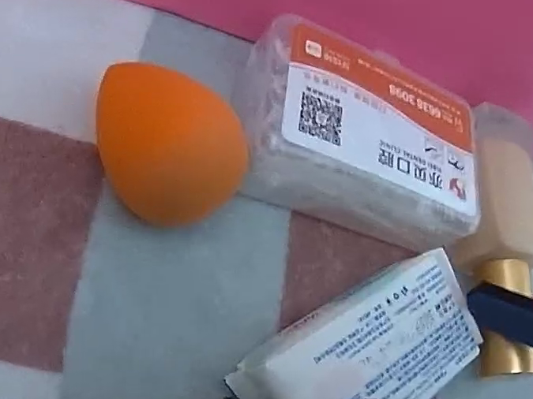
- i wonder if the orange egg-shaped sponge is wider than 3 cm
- Yes.
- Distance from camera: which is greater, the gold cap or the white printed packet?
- The gold cap.
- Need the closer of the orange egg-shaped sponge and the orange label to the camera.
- The orange egg-shaped sponge.
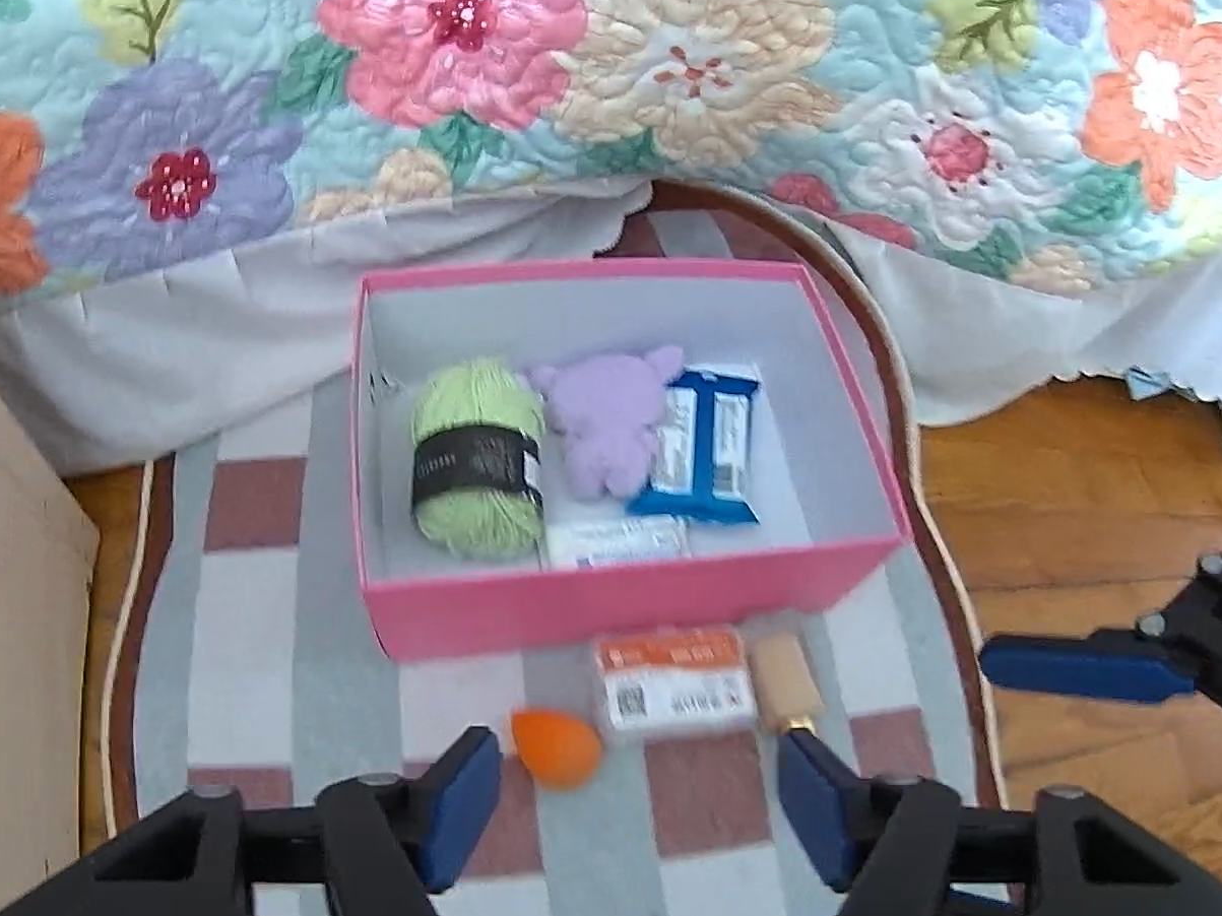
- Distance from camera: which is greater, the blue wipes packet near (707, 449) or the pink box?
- The blue wipes packet.
